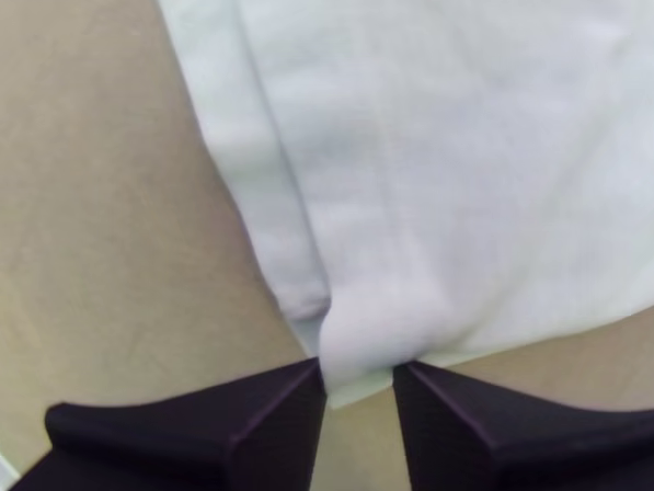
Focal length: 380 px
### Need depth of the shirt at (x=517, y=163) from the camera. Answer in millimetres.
About 93 millimetres from the camera.

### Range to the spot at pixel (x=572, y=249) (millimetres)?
I'd say 101 millimetres.

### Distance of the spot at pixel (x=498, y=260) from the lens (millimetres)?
About 101 millimetres.

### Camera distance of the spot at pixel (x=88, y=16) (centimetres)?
About 7.8 centimetres from the camera.

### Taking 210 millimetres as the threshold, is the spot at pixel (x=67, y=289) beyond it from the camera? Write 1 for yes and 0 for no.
0

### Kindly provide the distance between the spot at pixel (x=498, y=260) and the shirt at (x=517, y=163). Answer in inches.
Roughly 1.1 inches.

